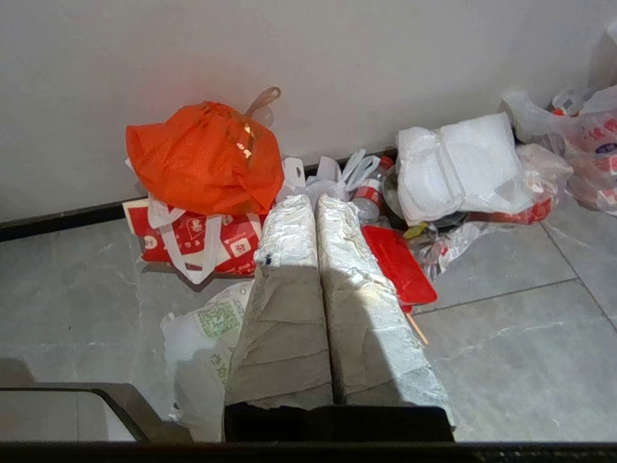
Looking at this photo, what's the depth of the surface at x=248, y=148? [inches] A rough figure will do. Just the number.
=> 25
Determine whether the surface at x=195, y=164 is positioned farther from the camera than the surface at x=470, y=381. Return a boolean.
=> false
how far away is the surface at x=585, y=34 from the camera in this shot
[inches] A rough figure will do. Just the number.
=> 33
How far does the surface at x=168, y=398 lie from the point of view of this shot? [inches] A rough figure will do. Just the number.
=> 27
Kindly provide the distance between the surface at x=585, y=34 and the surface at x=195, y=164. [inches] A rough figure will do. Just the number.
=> 31
